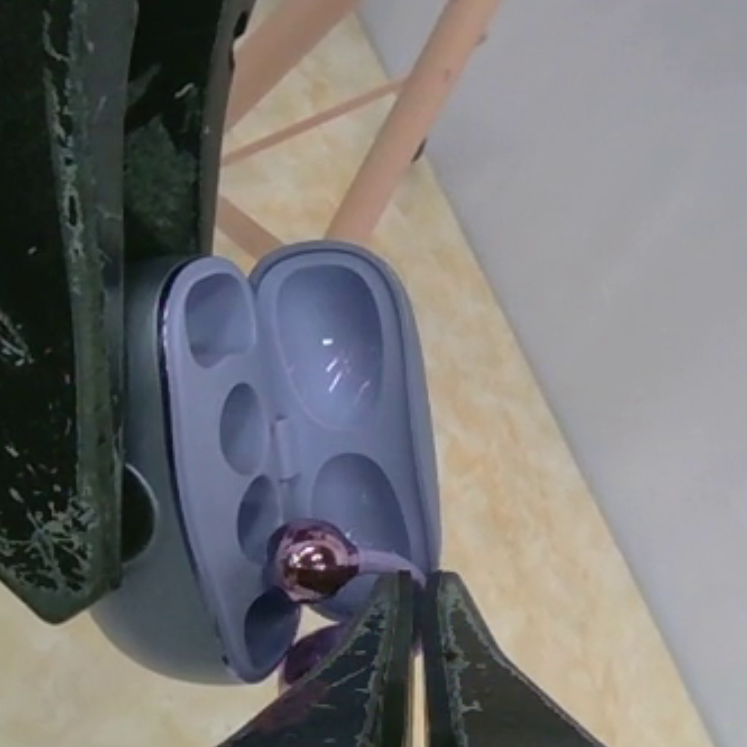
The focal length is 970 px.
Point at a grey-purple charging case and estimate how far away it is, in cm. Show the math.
Pixel: (283, 346)
Edge pixels: (265, 259), (265, 676)
Span in pixels = 676 - 259 = 417 px
True span: about 6.2 cm
Depth = focal length * true span / span in pixels = 970 * 6.2 / 417 = 14.4 cm
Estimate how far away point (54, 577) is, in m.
0.128
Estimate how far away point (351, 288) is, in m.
0.147
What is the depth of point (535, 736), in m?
0.084
